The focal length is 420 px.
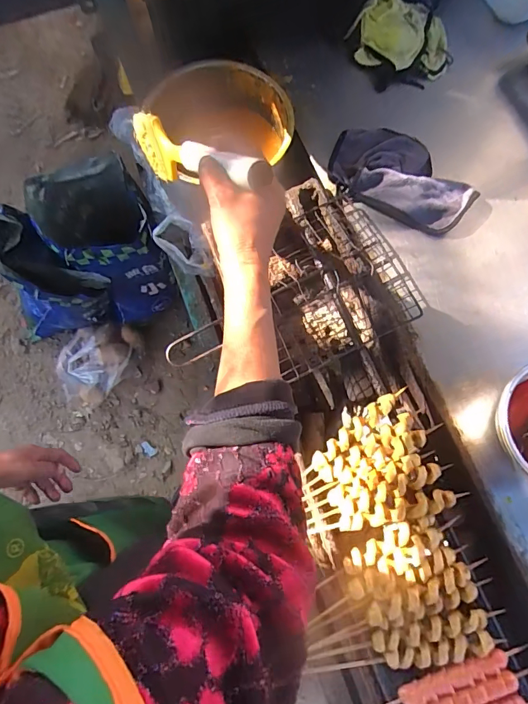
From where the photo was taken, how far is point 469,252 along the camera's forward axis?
60.8cm

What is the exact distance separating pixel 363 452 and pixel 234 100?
1.933ft

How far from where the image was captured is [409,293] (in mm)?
587

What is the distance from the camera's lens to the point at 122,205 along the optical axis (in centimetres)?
99.1

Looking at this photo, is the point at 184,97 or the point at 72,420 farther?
the point at 72,420

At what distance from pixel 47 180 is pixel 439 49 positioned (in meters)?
0.800

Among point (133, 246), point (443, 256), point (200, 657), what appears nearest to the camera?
point (200, 657)

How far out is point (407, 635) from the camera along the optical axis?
0.464 meters

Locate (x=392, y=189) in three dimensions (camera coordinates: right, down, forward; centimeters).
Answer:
(18.1, -22.8, 59.2)

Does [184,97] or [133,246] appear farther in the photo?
[133,246]

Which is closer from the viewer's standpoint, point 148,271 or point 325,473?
point 325,473

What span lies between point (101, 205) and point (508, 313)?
0.877 meters

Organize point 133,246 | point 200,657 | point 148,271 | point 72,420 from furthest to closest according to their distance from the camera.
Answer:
point 72,420 > point 148,271 > point 133,246 > point 200,657

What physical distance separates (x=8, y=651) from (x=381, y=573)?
1.332ft

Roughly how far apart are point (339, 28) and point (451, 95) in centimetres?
24.7

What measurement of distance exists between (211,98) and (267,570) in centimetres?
70.5

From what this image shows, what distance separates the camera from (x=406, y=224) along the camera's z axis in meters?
0.612

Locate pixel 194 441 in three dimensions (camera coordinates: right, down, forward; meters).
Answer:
(-0.050, 0.065, 0.304)

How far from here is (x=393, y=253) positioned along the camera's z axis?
60.5 centimetres

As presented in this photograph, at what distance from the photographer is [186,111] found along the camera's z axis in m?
0.727

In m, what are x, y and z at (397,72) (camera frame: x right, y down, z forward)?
(0.204, -0.425, 0.641)

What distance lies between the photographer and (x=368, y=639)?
1.525 feet

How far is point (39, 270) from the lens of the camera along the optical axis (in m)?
0.927
